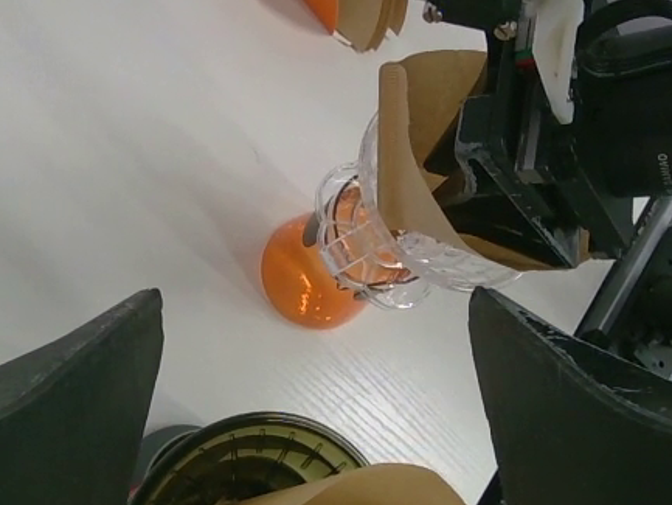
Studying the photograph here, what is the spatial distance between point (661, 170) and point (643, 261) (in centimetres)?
45.3

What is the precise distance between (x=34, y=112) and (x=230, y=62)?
15.7cm

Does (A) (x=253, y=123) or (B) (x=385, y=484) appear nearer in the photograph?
(B) (x=385, y=484)

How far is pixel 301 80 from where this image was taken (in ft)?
1.698

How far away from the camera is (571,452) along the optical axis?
90 mm

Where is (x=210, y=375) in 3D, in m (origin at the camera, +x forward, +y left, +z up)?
(0.428, 0.089, -0.086)

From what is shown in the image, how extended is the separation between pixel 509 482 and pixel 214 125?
0.407m

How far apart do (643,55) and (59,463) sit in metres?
0.200

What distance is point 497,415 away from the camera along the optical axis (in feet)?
0.416

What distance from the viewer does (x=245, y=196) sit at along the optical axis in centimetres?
47.1

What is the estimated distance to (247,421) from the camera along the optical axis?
0.231 meters

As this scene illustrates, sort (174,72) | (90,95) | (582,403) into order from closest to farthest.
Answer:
(582,403), (90,95), (174,72)

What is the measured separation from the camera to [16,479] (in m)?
0.078

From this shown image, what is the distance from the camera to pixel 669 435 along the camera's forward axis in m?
0.065

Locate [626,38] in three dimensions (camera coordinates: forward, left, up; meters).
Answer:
(0.202, -0.097, 0.072)

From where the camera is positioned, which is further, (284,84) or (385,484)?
(284,84)

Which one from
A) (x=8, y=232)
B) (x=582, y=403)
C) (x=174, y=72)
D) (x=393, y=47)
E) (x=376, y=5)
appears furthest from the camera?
(x=393, y=47)

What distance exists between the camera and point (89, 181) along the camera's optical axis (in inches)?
16.88

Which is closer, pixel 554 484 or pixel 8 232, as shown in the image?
pixel 554 484

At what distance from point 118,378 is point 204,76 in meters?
0.409

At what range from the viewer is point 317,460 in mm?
244

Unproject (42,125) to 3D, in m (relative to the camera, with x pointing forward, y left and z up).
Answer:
(0.426, 0.211, 0.092)

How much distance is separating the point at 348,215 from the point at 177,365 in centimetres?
18.3
